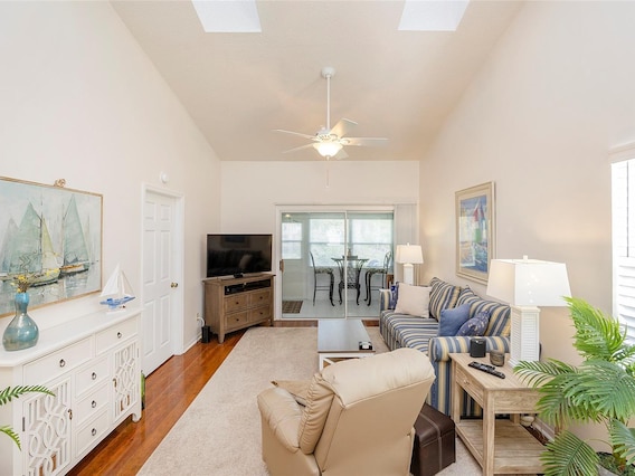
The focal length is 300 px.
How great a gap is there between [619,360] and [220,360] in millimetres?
3725

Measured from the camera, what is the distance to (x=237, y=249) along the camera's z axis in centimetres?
492

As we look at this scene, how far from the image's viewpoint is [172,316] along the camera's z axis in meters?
4.03

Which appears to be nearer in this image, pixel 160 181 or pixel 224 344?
pixel 160 181

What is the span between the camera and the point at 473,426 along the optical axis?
7.56 feet

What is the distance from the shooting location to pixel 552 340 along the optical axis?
93.2 inches

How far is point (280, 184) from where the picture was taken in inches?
221

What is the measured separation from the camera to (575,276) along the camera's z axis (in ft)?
7.13

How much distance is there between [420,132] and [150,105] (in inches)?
144

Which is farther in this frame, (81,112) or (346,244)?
(346,244)

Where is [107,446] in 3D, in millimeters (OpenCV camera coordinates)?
(-1558, 1553, 2276)

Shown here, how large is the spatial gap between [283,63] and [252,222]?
9.64ft

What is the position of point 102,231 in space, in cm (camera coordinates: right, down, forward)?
(-186, -5, 265)

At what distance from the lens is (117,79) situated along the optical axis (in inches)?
111

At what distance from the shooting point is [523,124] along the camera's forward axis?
2713 millimetres

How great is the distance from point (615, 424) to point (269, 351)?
3.47 metres

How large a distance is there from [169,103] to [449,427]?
4288mm

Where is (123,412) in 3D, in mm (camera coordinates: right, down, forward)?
(-1504, 1359, 2373)

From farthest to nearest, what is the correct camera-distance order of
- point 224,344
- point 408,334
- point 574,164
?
1. point 224,344
2. point 408,334
3. point 574,164

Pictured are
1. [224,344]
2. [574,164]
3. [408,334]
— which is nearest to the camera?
[574,164]

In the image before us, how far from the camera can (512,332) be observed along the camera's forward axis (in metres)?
2.16

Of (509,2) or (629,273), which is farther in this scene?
(509,2)

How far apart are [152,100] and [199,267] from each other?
7.84ft
